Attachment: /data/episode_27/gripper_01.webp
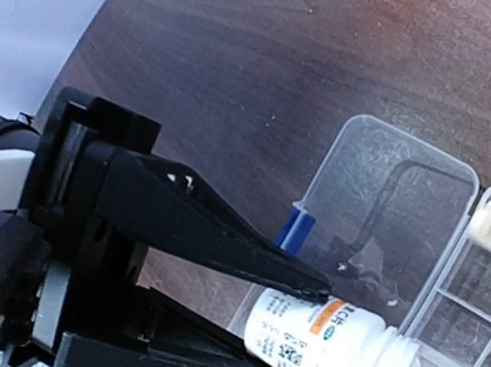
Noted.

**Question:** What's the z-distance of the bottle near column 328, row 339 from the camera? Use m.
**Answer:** 0.124

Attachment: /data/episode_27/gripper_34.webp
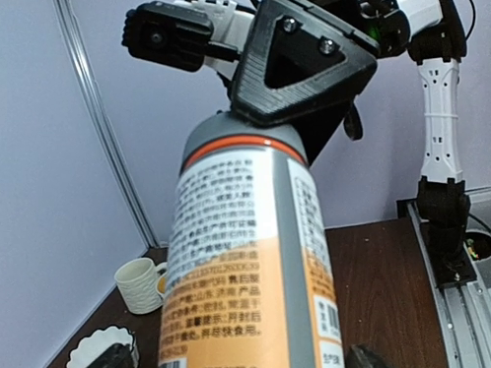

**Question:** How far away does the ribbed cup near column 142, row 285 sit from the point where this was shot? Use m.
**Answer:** 0.614

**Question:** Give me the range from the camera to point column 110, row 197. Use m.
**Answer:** 0.876

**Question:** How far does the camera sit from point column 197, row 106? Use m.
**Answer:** 0.790

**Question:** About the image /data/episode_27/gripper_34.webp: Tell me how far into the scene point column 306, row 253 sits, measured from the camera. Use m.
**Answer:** 0.085

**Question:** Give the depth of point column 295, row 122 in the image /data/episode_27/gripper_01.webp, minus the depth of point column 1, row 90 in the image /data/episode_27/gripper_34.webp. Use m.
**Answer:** -0.339

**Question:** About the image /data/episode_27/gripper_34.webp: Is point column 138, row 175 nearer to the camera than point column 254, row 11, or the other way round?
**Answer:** point column 254, row 11

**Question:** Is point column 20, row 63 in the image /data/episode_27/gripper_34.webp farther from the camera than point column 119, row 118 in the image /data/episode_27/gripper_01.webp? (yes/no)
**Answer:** yes

